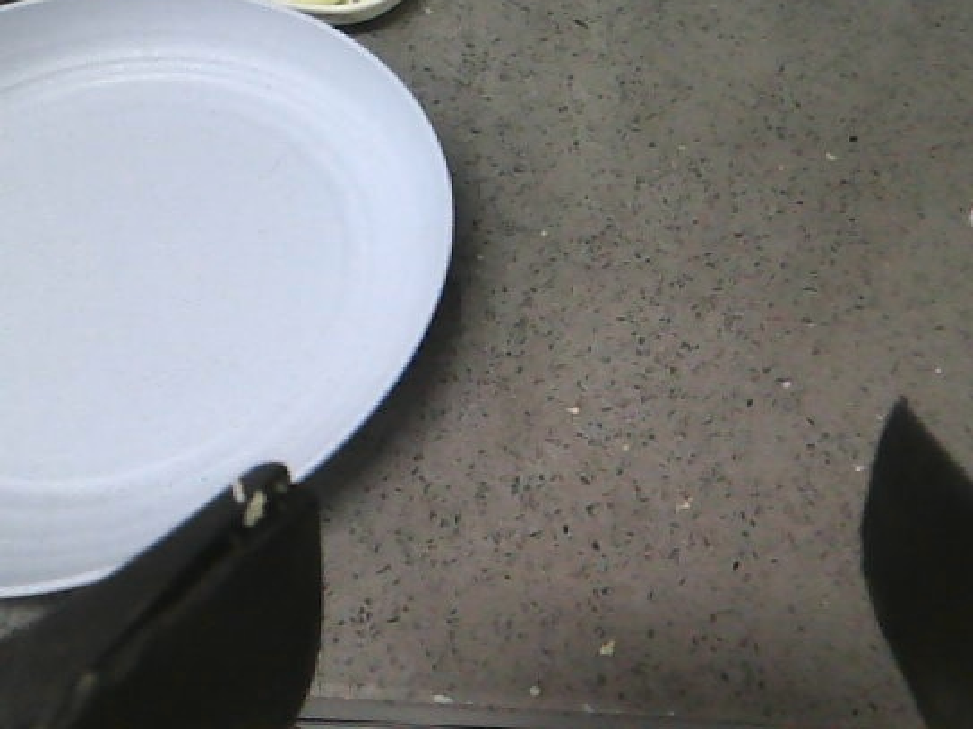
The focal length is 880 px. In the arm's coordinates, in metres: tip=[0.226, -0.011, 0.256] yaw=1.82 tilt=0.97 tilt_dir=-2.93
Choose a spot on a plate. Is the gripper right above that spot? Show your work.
Plate: pixel (228, 210)
Where the gripper would land: (565, 714)
Error right in the picture ≈ -0.122 m
Error up in the picture ≈ 0.164 m
Picture right, in the arm's axes = (cos(yaw), sin(yaw)) = (cos(1.82), sin(1.82)) = (-0.247, 0.969)
Picture up, in the arm's axes = (-sin(yaw), cos(yaw)) = (-0.969, -0.247)
Move = error right × picture right + error up × picture up = -0.122 × (-0.247, 0.969) + 0.164 × (-0.969, -0.247) = (-0.129, -0.159) m
Goal = tip + move = (0.226, -0.011) + (-0.129, -0.159) = (0.097, -0.170) m
Length of the move = √((-0.129)² + (-0.159)²) = 0.205 m
Lined up (within 0.02 m)? 0.205 ≥ 0.02, so no
